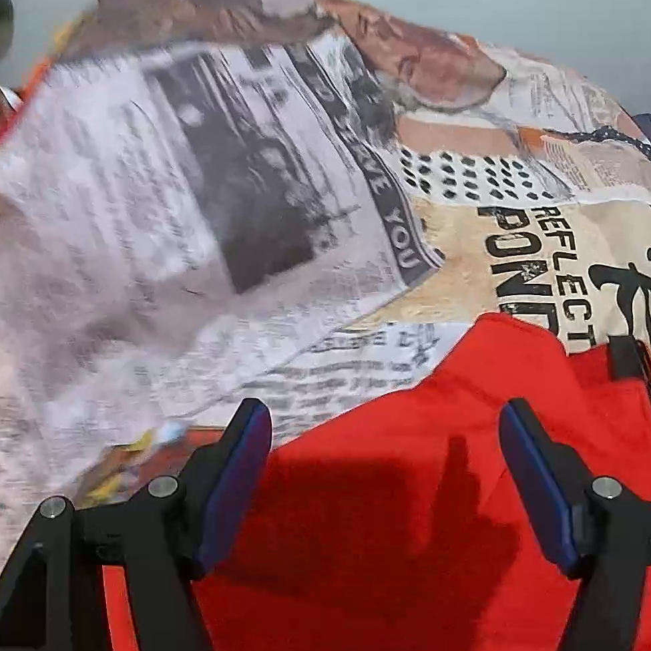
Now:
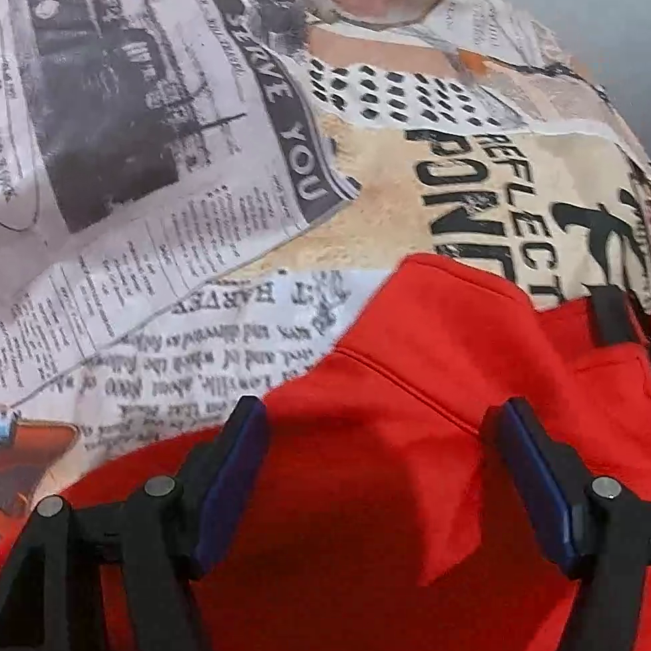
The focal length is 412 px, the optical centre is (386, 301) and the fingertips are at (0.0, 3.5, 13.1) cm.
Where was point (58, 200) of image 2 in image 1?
[227, 273]
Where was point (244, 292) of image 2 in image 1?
[364, 337]
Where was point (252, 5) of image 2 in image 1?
[351, 105]
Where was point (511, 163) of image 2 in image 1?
[558, 235]
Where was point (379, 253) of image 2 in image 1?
[460, 310]
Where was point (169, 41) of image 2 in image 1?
[296, 147]
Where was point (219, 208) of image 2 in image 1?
[344, 277]
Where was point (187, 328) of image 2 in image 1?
[323, 362]
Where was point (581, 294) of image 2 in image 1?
[605, 340]
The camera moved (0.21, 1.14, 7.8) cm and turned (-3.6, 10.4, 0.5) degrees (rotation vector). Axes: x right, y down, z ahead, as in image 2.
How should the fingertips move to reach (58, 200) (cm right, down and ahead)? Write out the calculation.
Match in image 1: (227, 273)
Lens distortion: too large to triangulate
Estimated depth ≈ 12.0 cm
Right of the camera ≈ -12.9 cm
Down from the camera ≈ -4.0 cm
Offset = (right, down, depth) - fingertips = (-12.9, -4.0, 12.0) - (0.0, 3.5, 13.1) = (-12.9, -7.5, -1.1) cm
Would closing now pinch that exact spot? no
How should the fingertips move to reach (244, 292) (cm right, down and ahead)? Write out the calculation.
Match in image 1: (364, 337)
Lens distortion: too large to triangulate
Estimated depth ≈ 17.0 cm
Right of the camera ≈ -6.1 cm
Down from the camera ≈ -0.4 cm
Offset = (right, down, depth) - fingertips = (-6.1, -0.4, 17.0) - (0.0, 3.5, 13.1) = (-6.1, -3.9, 3.9) cm
Would closing now pinch that exact spot? no
